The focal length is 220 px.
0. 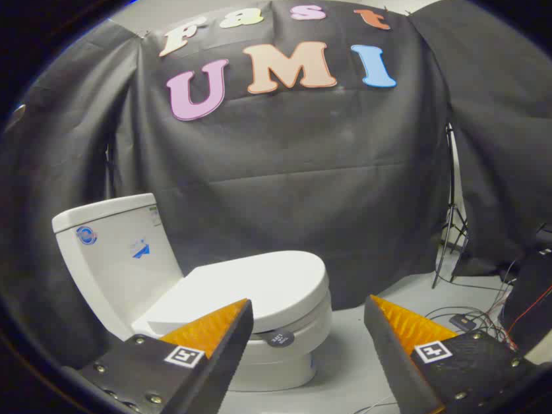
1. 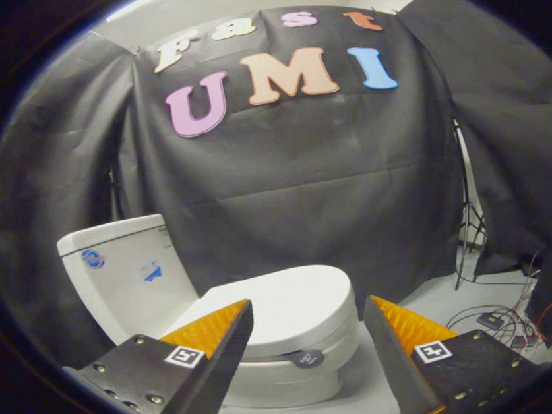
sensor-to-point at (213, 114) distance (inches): 32.1
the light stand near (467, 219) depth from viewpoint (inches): 31.8
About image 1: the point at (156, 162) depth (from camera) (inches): 34.1
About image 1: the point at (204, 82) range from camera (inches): 31.5
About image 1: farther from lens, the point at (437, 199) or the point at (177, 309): point at (437, 199)
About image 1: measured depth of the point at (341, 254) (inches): 31.0
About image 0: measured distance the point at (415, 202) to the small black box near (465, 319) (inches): 25.0
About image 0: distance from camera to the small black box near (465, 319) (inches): 19.0
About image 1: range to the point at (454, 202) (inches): 29.4
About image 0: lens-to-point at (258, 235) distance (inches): 33.9
